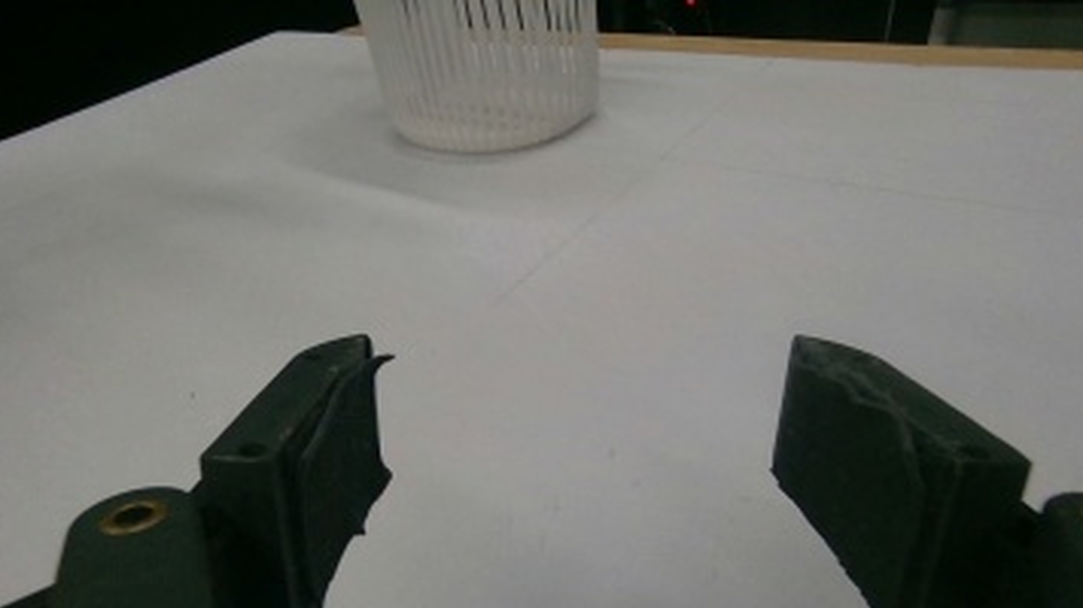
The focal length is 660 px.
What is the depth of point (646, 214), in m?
0.279
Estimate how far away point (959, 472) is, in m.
0.067
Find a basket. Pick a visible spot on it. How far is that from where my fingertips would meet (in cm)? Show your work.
Where the fingertips would meet: at (576, 415), depth ~ 11.2 cm
Basket: at (491, 71), depth ~ 32.1 cm
Forward = object depth - fingertip depth = 32.1 - 11.2 = 20.9 cm
Right of the fingertips ~ -2.5 cm
Down from the fingertips ~ -15.2 cm
Total distance = sqrt(forward**2 + right**2 + down**2) = sqrt(20.9**2 + (-2.5)**2 + (-15.2)**2) = 26.0 cm
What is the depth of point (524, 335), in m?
0.229
